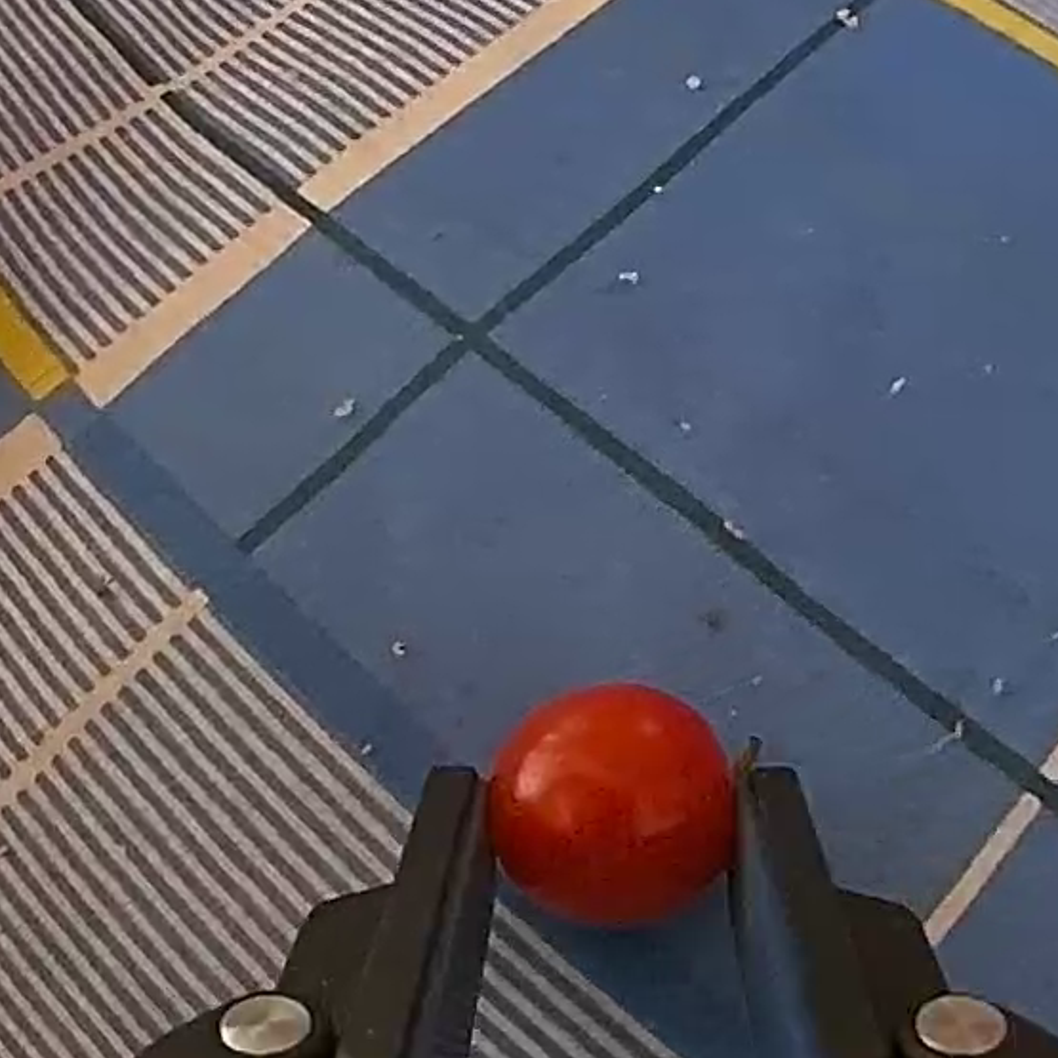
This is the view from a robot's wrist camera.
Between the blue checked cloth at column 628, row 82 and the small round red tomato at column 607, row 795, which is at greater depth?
The blue checked cloth.
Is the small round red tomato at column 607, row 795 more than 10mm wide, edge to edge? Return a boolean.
True
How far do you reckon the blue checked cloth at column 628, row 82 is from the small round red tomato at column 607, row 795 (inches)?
Roughly 4.7in.
